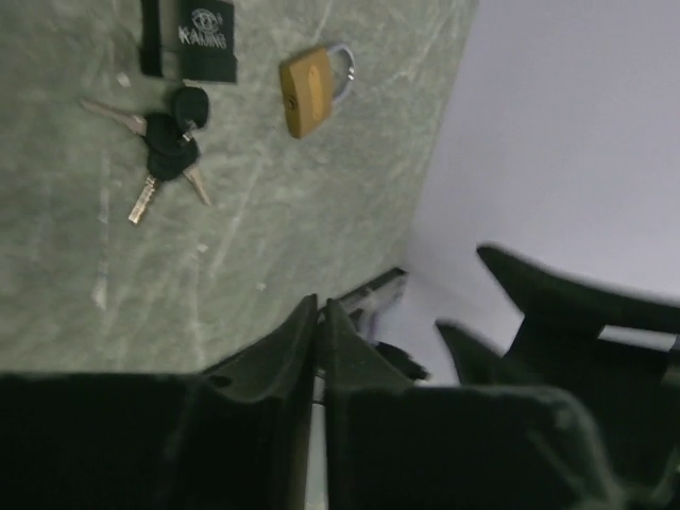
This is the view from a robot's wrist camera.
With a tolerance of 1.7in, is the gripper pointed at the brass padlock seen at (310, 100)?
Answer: No
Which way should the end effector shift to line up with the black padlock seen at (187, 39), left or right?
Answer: Left
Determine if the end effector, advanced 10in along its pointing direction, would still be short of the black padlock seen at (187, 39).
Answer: No
